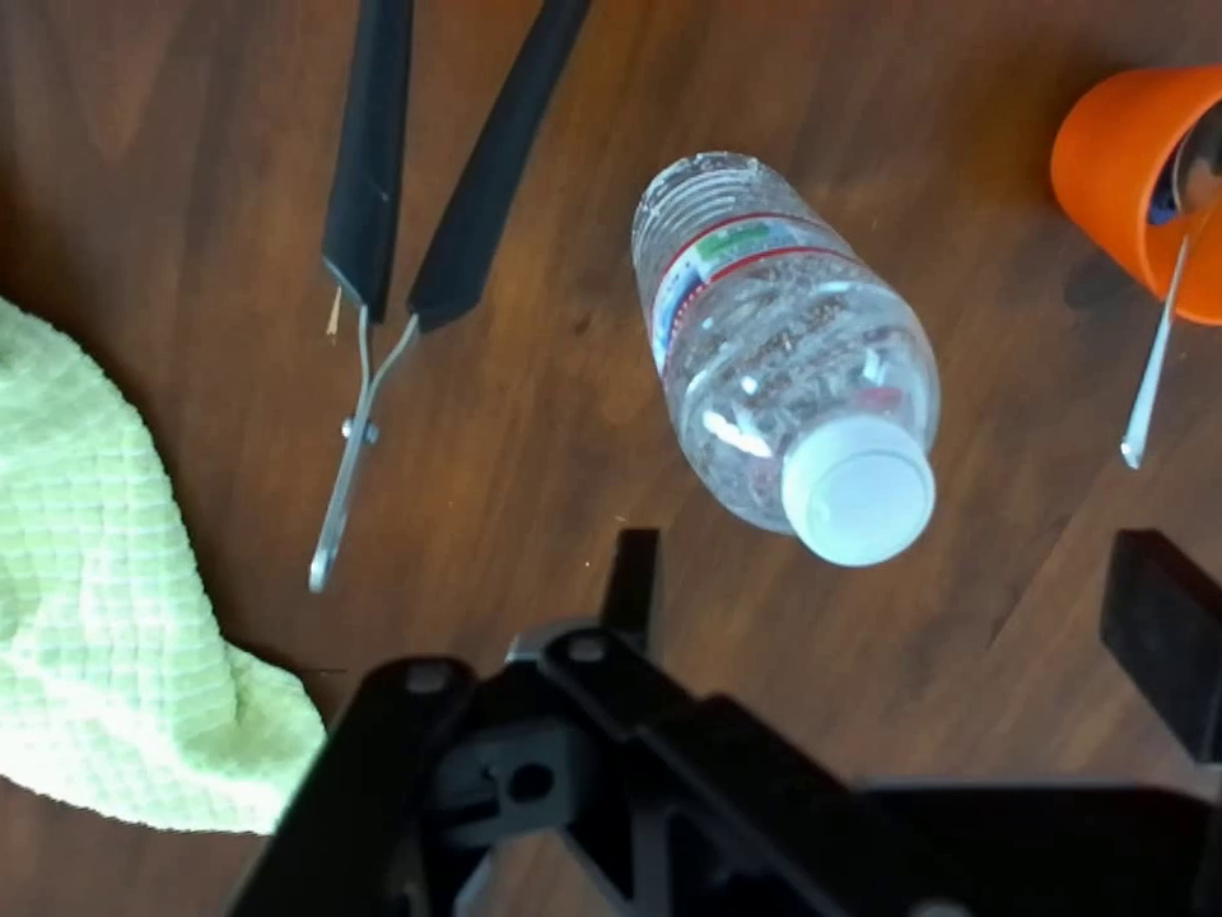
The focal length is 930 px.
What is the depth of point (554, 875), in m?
0.507
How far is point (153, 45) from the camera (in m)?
0.290
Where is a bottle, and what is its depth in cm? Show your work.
Location: (789, 341)
Endpoints: (664, 396), (916, 319)
Apparent size = sqrt((916 - 664)^2 + (396 - 319)^2) = 264 px
Real size ≈ 5.9 cm
Depth = focal length * real size / apparent size = 930 * 5.9 / 264 = 20.8 cm
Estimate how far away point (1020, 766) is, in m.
0.510
